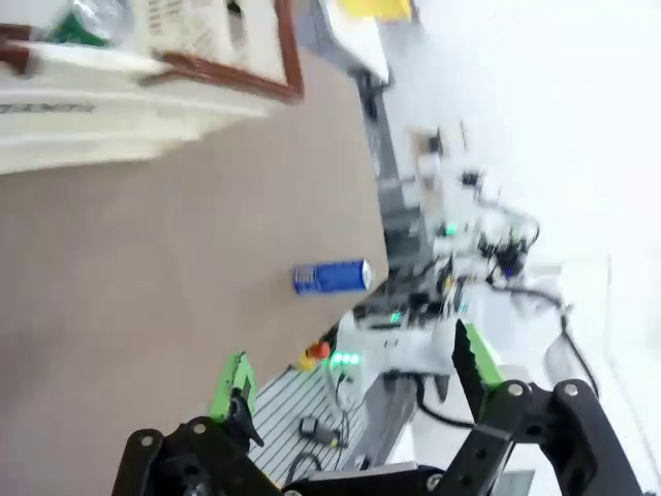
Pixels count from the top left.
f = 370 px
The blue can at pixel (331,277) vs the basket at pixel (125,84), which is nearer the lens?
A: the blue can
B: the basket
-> B
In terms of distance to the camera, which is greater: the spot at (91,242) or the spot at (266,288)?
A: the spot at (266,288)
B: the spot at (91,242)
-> A
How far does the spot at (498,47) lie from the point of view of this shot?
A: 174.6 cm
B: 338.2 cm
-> B
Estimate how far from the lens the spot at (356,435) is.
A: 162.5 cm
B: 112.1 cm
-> B
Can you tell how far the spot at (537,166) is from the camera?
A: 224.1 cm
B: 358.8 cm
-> B
